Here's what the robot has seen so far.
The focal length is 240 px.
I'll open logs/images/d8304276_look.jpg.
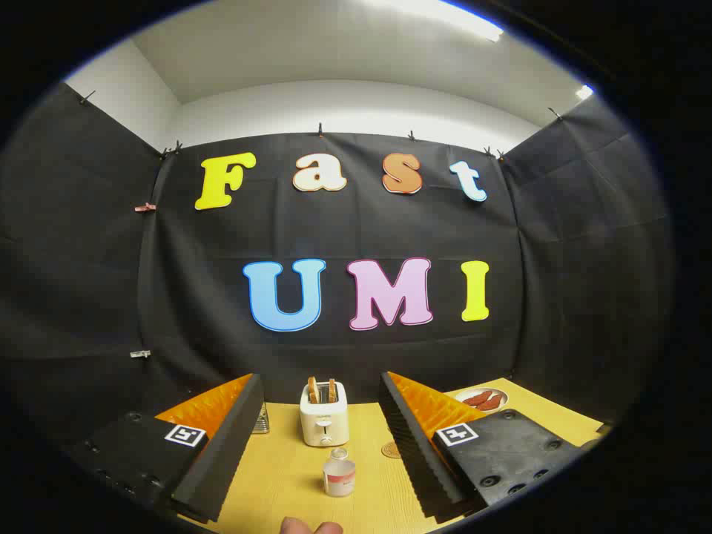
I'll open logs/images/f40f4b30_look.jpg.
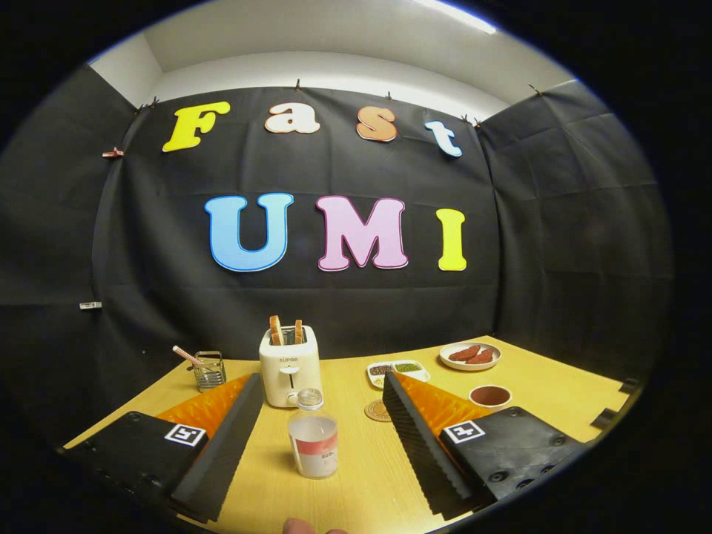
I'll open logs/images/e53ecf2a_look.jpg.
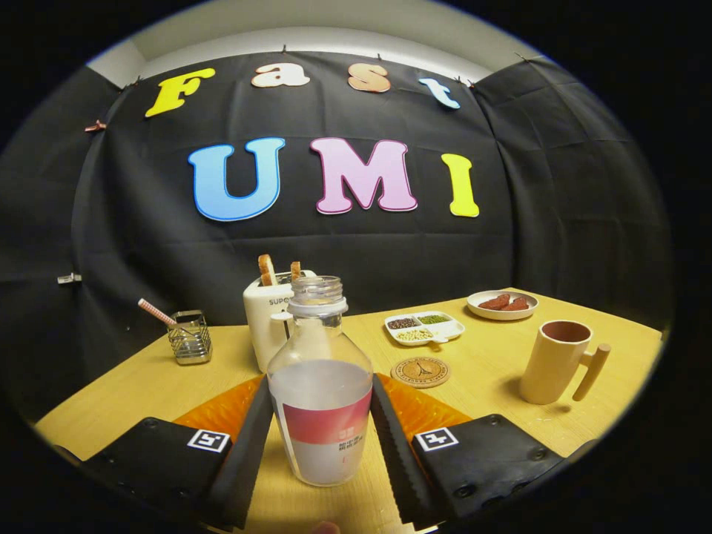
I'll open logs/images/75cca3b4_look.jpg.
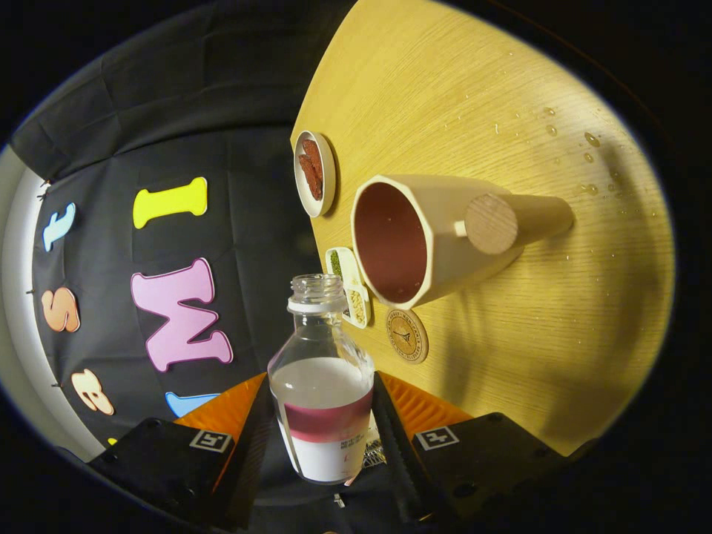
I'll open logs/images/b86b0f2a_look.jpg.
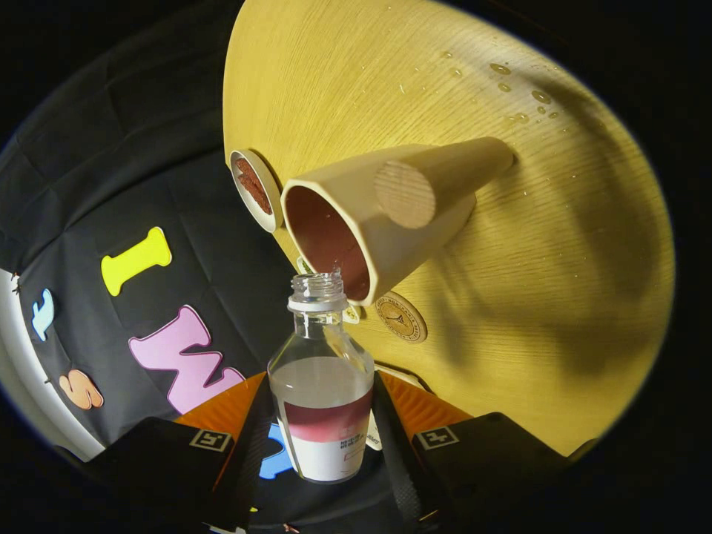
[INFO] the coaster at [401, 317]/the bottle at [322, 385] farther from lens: coaster
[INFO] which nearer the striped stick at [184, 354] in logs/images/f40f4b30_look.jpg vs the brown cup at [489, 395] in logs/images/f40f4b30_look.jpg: brown cup
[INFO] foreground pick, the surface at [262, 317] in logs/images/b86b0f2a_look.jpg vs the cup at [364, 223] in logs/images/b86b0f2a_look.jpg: cup at [364, 223] in logs/images/b86b0f2a_look.jpg
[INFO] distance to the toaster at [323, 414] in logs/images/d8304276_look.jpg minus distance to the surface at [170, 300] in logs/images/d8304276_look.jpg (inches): -10.9
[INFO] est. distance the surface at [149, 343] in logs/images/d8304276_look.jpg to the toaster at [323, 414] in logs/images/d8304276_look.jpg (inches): 30.5
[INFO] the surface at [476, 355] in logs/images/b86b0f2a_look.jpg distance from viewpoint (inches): 9.5
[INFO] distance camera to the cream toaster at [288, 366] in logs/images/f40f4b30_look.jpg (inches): 16.2
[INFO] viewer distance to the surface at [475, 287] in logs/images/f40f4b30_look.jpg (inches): 41.3
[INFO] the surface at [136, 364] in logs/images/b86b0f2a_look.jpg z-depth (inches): 17.9
